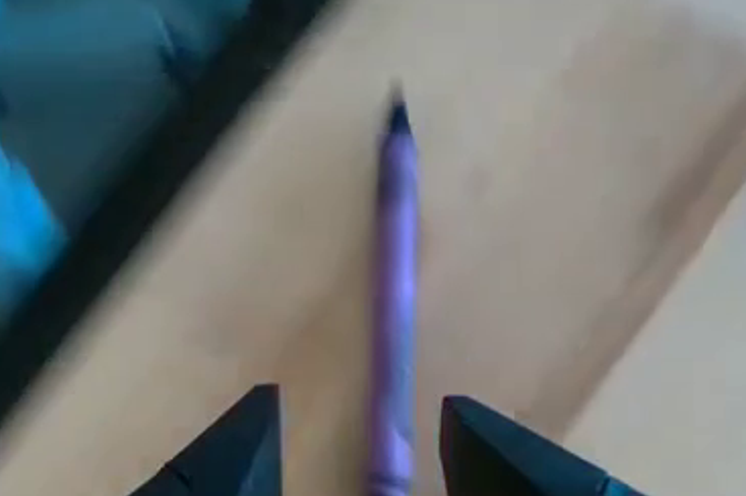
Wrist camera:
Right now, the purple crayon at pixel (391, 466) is 3cm from the gripper tips.
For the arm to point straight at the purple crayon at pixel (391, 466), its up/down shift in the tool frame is 2cm down.
